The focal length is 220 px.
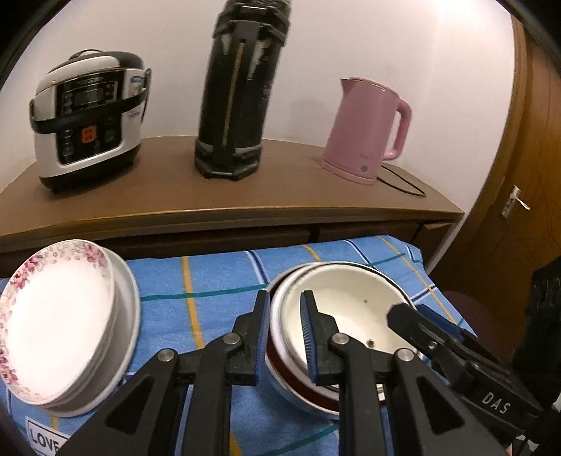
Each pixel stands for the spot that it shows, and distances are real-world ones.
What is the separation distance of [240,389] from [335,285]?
115 mm

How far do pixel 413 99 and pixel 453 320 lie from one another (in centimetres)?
90.8

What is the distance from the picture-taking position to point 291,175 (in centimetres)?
37.6

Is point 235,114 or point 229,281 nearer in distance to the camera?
point 229,281

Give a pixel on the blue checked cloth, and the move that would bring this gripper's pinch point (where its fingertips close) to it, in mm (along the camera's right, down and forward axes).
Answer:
(217, 281), offset (-66, 6, 83)

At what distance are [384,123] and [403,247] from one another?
0.874ft

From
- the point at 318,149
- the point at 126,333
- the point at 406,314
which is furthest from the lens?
the point at 318,149

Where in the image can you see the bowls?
(350, 316)

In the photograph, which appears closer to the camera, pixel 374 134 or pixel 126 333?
pixel 126 333

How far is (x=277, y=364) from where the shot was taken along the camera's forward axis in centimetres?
10.6

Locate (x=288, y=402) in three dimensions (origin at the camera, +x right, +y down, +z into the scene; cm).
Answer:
(0.5, 12.5, 13.4)

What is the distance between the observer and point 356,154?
40.9 centimetres

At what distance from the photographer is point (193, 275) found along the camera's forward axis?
0.210m

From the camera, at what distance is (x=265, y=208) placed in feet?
0.865

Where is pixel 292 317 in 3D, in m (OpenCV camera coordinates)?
(0.007, 0.051, 0.139)

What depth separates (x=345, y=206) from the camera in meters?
0.323

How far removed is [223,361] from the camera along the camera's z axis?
6.6 cm

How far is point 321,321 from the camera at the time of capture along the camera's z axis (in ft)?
0.300

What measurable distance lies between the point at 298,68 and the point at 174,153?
433 mm
